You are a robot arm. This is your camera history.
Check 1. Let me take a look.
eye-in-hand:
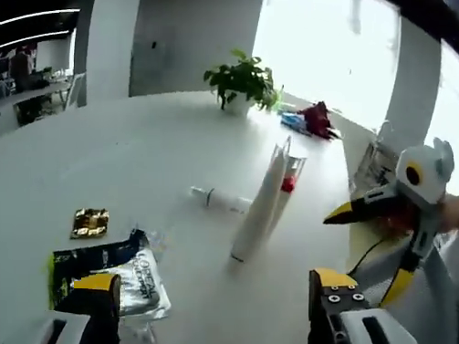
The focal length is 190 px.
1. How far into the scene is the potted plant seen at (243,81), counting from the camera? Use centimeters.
85.8 centimeters
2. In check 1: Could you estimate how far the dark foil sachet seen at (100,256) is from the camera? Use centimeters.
19.8 centimeters
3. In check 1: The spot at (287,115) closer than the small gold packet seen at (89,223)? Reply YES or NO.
NO
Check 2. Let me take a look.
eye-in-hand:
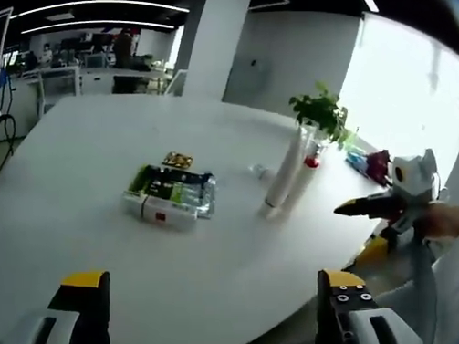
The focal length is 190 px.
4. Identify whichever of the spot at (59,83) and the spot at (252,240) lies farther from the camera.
the spot at (59,83)
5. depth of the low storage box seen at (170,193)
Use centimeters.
33.8 centimeters
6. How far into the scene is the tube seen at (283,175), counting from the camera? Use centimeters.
31.6 centimeters
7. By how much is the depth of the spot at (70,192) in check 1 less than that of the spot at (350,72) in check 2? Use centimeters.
169.5 centimeters
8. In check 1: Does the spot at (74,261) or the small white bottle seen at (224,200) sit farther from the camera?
the small white bottle seen at (224,200)
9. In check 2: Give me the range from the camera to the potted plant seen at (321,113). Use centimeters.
94.9 centimeters
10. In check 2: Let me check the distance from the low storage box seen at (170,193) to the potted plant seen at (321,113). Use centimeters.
94.2 centimeters
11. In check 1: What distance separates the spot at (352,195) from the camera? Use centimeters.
186.5 centimeters
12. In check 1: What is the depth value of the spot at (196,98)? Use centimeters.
123.2 centimeters
